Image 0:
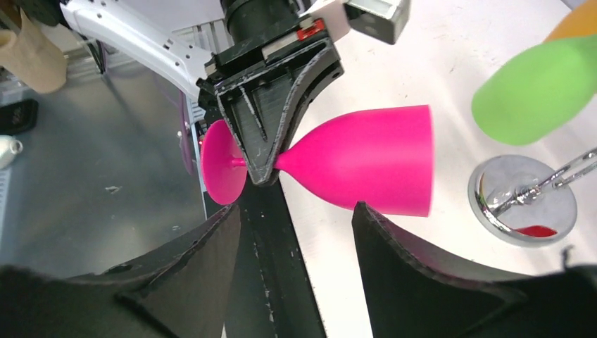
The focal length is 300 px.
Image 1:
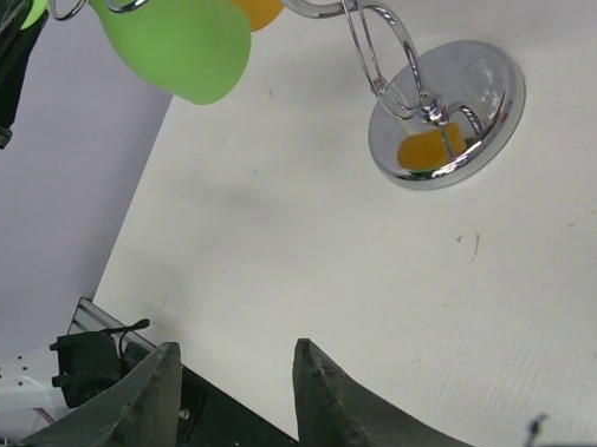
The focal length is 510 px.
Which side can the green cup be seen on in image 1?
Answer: left
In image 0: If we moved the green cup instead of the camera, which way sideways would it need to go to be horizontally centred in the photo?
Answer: left
